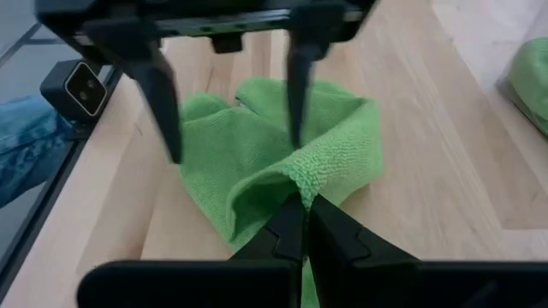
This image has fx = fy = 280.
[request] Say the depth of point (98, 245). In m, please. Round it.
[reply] approximately 0.22 m
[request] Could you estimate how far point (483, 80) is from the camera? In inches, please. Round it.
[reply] approximately 12 in
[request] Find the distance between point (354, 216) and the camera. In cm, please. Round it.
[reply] approximately 23 cm
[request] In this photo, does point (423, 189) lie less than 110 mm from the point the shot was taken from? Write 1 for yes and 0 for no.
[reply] 0
